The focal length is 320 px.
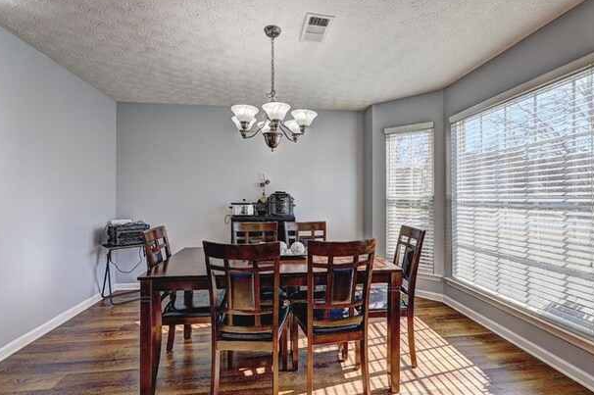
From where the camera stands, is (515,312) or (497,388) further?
(515,312)

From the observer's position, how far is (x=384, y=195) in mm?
4372

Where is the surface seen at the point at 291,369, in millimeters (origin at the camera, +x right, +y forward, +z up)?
(-39, 2368, -1261)

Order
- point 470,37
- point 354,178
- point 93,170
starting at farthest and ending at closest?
point 354,178, point 93,170, point 470,37

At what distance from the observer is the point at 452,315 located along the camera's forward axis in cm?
344

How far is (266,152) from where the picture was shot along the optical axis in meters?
4.66

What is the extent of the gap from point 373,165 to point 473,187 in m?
1.39

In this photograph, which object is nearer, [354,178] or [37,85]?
[37,85]

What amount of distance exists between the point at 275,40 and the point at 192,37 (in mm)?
683

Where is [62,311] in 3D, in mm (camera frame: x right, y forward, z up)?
(-2407, 3339, -1166)

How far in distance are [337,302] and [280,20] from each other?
202 cm

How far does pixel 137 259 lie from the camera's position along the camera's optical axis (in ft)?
14.6

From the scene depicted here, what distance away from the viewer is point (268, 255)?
1771mm

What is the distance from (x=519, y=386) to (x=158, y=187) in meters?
4.41

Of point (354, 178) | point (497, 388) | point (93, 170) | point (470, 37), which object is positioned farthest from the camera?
point (354, 178)

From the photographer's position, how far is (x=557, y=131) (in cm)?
237

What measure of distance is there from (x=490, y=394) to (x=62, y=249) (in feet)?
13.0

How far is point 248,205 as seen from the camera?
4336 mm

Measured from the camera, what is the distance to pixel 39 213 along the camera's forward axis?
3001 millimetres

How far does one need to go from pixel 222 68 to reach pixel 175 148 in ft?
5.58

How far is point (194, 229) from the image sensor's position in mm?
4557

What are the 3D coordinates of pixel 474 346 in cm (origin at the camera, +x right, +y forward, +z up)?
(151, 271, -127)
